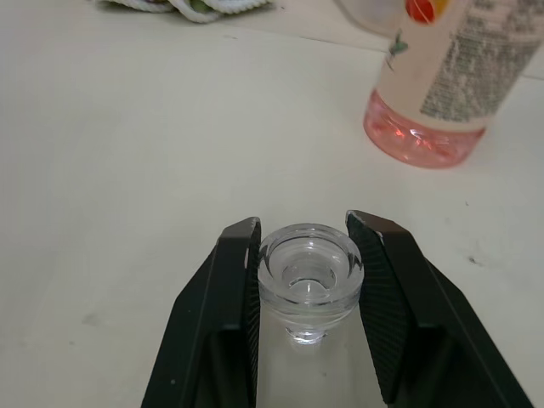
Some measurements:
What's the camera depth reading for the point at [351, 225]? No need to be exact.
Answer: 10 centimetres
Could you estimate how far the point at [292, 379] is from the camera? No need to be exact.
Answer: 10 centimetres
Of the point at [409, 194] and the point at [303, 266], which has the smaller depth?
Answer: the point at [303, 266]
How much distance separates the camera from the point at [437, 226]? No need to be exact.
Answer: 15 centimetres
How far away from the viewer does the point at [234, 296] sit? No need to be exact.
Answer: 6 centimetres
From where this photo was taken, how far away is the point at [268, 383]? No need to be exact.
Answer: 10 centimetres
Measure how far the point at [292, 379] and the point at [409, 194] are from each other. No need to be exact.
Answer: 10 centimetres
